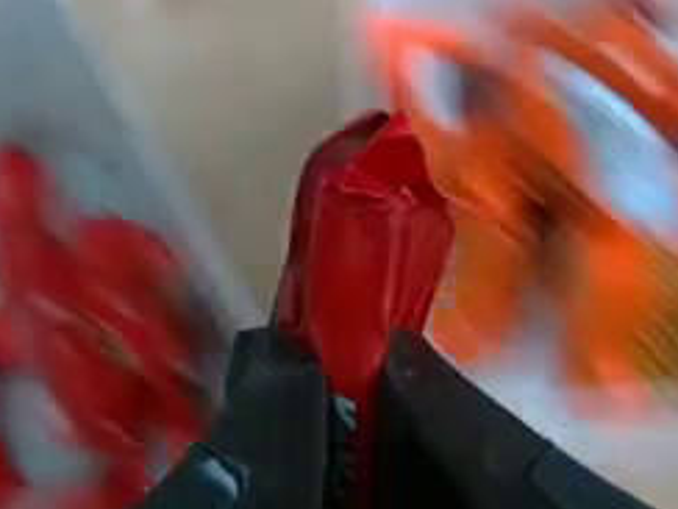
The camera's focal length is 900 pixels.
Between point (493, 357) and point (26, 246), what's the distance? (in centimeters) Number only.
14.7
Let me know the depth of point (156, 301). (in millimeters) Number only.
265
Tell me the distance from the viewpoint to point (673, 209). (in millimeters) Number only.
266
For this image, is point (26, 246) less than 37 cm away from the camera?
Yep.
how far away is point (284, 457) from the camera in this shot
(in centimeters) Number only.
7.3
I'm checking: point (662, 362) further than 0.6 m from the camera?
Nope.
